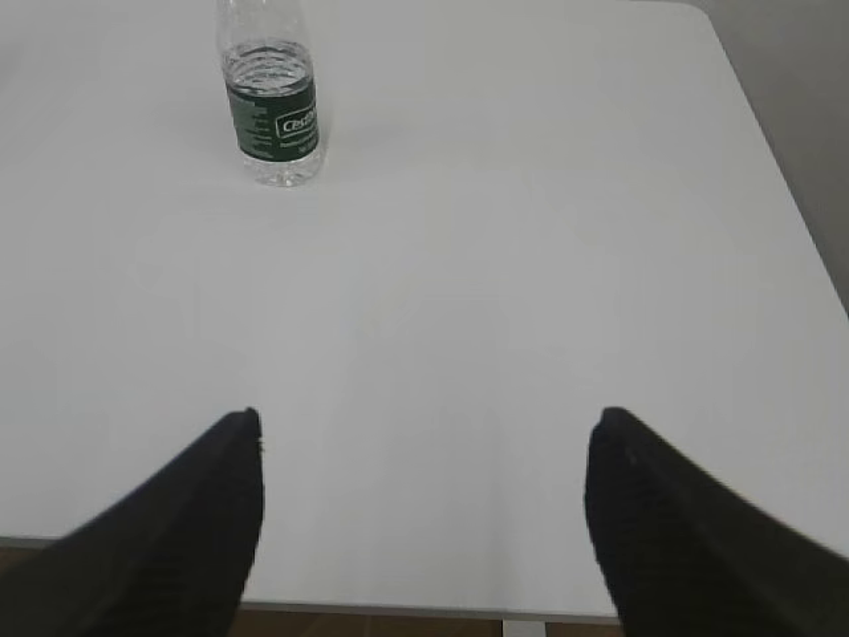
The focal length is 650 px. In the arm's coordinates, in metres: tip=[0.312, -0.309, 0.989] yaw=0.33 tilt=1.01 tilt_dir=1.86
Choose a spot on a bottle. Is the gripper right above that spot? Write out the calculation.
Bottle: at (272, 97)
Where the gripper would land: (390, 611)
Error right in the image ≈ -0.080 m
Error up in the image ≈ 0.299 m
Image right, in the arm's axes = (cos(yaw), sin(yaw)) = (cos(0.33), sin(0.33)) = (0.946, 0.324)
Image up, in the arm's axes = (-sin(yaw), cos(yaw)) = (-0.324, 0.946)
Move = error right × image right + error up × image up = -0.080 × (0.946, 0.324) + 0.299 × (-0.324, 0.946) = (-0.173, 0.257) m
Target = tip + move = (0.312, -0.309) + (-0.173, 0.257) = (0.139, -0.052) m
Length of the move = √((-0.173)² + 0.257²) = 0.310 m
Lined up (within 0.02 m)? 0.310 ≥ 0.02, so no
